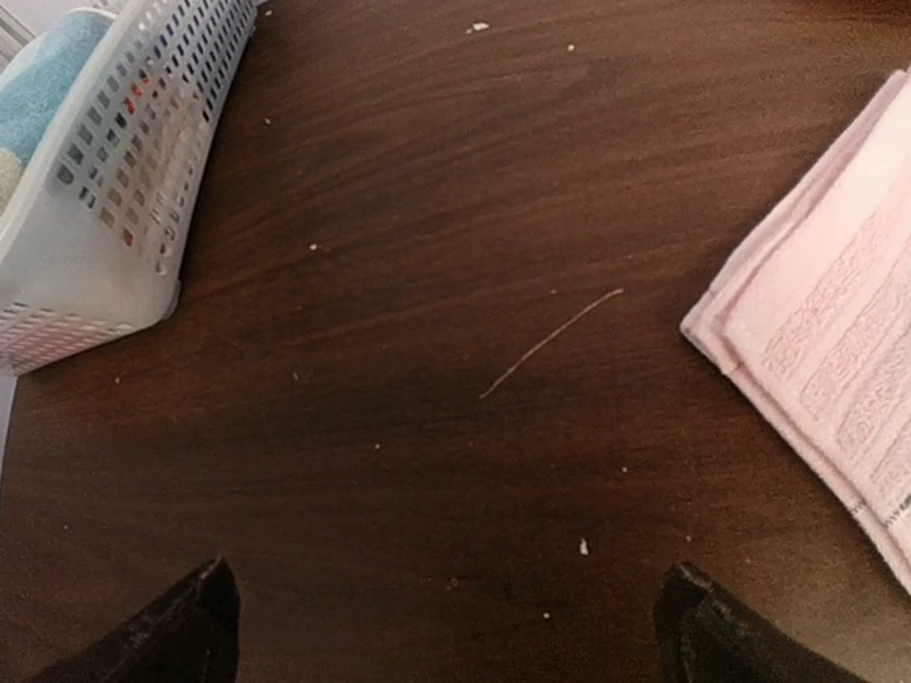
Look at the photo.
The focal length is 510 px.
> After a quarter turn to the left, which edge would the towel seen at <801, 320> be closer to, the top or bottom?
Top.
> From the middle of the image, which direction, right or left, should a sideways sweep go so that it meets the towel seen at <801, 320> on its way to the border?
Right.
